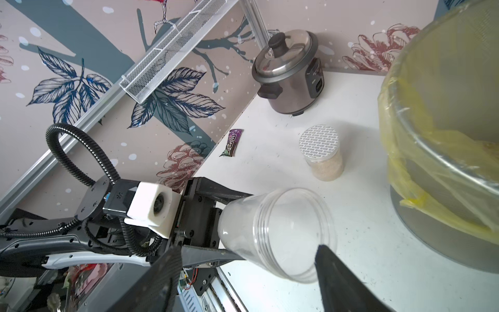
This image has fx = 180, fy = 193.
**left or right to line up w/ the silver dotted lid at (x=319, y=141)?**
Right.

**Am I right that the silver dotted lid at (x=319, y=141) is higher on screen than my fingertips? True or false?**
True.

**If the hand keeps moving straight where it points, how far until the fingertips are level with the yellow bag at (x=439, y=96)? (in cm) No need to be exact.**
22cm.

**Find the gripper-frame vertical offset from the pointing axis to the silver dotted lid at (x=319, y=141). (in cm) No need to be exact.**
6cm down.

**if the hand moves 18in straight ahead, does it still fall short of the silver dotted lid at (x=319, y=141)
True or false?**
False.

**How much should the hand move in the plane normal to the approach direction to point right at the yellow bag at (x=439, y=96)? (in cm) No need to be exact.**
29cm to the right, 4cm up.

